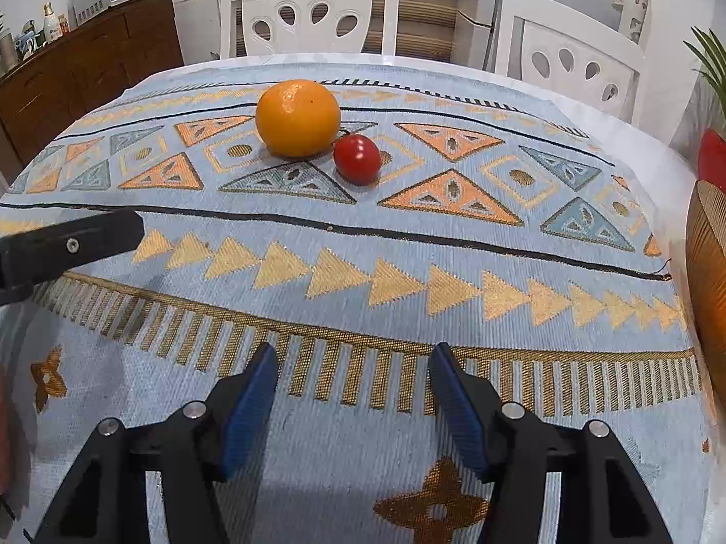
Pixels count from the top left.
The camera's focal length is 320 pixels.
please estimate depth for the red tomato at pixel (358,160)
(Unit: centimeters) 17.2 centimeters.
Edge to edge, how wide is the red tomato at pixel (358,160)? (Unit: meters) 0.027 meters.
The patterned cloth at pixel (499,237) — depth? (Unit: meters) 0.159 meters.
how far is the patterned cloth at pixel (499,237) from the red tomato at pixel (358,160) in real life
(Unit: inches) 3.6 inches.
